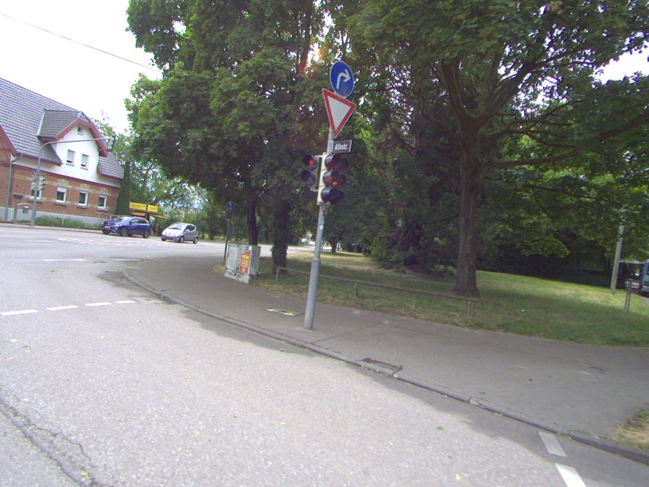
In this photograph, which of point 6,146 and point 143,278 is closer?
point 143,278

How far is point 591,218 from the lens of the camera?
15.2 m

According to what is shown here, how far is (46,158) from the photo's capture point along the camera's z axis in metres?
29.8

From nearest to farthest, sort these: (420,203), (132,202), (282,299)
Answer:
1. (282,299)
2. (420,203)
3. (132,202)

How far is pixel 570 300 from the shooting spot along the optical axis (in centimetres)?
1658

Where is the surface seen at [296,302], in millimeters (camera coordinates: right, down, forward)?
(-695, 1392, 9760)

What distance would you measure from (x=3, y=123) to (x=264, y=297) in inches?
1167

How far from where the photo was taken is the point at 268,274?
524 inches

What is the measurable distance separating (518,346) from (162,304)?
277 inches

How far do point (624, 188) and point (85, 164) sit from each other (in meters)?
37.0

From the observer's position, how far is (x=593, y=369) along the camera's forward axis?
20.8ft

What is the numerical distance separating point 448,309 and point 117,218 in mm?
28624

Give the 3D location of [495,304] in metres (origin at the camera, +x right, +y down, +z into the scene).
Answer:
(5.19, 1.80, 12.11)

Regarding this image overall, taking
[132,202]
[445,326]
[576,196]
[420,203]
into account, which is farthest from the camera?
[132,202]

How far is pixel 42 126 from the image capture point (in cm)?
3196

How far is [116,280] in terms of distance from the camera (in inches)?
414

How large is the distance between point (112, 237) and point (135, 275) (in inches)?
733

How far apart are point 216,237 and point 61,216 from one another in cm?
2425

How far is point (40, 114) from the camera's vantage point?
108ft

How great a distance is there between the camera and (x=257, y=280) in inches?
470

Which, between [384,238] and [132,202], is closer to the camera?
[384,238]

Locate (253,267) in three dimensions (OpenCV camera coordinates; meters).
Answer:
(-2.12, 0.70, 11.97)
